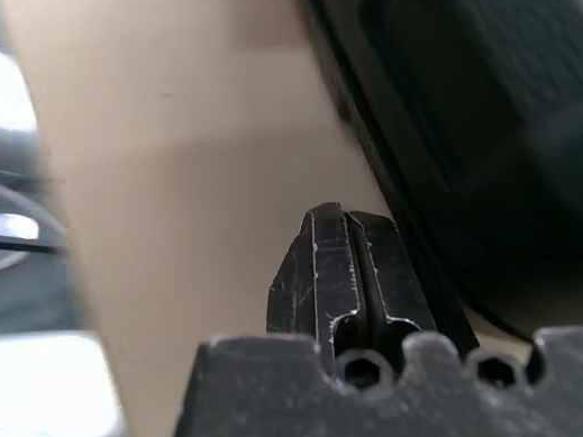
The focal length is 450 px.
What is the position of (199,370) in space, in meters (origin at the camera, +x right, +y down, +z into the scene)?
(-0.010, 0.017, 0.050)

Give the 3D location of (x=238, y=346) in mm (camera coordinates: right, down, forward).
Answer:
(-6, 15, 53)

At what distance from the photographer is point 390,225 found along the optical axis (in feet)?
0.265

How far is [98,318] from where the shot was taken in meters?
0.099

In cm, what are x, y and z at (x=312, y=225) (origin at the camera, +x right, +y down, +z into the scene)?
(0.4, 0.1, 8.1)

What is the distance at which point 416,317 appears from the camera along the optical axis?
0.199 ft

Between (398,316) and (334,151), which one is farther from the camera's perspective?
(334,151)

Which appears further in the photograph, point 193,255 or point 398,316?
point 193,255

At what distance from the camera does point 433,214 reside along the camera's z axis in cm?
7.4

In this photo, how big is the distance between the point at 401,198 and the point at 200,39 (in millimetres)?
71

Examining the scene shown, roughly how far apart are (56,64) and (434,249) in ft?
0.340

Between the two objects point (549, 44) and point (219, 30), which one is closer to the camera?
point (549, 44)

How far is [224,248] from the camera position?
10.1cm

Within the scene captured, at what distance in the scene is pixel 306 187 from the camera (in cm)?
10.5

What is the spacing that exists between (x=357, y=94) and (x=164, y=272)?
2.29 inches

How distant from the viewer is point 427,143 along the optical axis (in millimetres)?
70

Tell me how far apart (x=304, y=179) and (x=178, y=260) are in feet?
0.113

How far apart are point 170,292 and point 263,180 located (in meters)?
0.033

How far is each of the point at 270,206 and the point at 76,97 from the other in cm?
5.7

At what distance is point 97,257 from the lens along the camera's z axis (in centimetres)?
10.2

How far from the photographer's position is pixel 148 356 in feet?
0.317
